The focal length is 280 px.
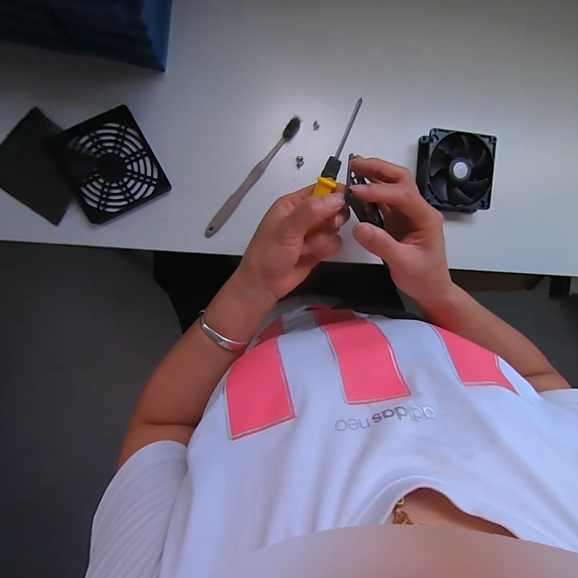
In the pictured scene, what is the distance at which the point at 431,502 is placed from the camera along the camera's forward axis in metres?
0.158

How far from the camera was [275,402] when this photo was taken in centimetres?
22.4

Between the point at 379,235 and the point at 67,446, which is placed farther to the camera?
the point at 67,446

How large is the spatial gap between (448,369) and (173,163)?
13.94 inches

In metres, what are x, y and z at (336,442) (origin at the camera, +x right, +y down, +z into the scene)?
(0.033, 0.107, 0.192)

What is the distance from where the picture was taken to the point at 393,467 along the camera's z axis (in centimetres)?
17.1

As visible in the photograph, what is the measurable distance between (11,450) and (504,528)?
1.944 m

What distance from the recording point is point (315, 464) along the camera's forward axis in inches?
7.15

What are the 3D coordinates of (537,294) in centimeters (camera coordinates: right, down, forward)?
(114.7, 2.7, 127.9)

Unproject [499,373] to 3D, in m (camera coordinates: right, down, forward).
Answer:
(0.184, 0.074, 0.241)

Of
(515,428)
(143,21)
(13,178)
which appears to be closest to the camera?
(515,428)

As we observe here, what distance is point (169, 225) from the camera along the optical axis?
1.074 feet

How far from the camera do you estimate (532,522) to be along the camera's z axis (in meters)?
0.150

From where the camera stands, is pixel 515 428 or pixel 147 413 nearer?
pixel 515 428

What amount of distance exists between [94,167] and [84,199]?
38mm

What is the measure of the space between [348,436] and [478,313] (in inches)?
8.38

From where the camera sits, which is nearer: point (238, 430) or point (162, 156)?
point (238, 430)

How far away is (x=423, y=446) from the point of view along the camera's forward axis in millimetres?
183

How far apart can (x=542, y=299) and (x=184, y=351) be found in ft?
5.364

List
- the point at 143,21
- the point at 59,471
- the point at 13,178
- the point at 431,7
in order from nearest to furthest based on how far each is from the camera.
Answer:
the point at 143,21
the point at 13,178
the point at 431,7
the point at 59,471

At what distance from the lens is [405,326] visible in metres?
0.278

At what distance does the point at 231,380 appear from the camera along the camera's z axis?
0.802 feet
